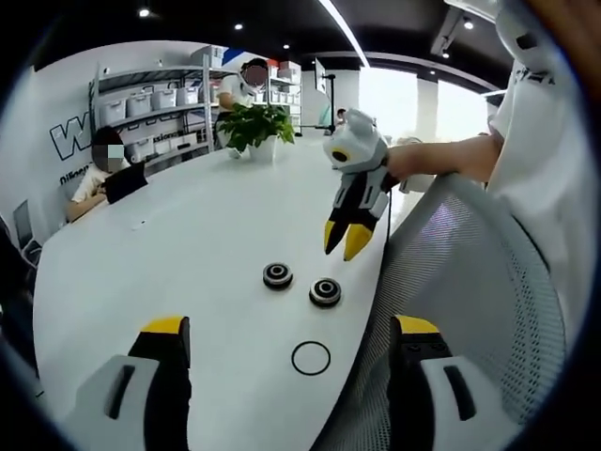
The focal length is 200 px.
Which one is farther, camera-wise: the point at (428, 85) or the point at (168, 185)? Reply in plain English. Comparing how far the point at (428, 85) and the point at (168, 185) are from the camera, the farther is the point at (428, 85).
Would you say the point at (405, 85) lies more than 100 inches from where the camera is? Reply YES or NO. YES.
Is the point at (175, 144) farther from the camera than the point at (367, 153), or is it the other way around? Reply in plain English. Of the point at (175, 144) and the point at (367, 153), the more remote from the camera is the point at (175, 144).
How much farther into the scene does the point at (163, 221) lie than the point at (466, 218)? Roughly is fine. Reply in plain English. Relative to the point at (466, 218), the point at (163, 221) is further back by 10 inches.
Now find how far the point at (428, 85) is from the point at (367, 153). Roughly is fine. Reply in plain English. The direct distance between the point at (367, 153) and the point at (428, 85) works out to 243 inches.
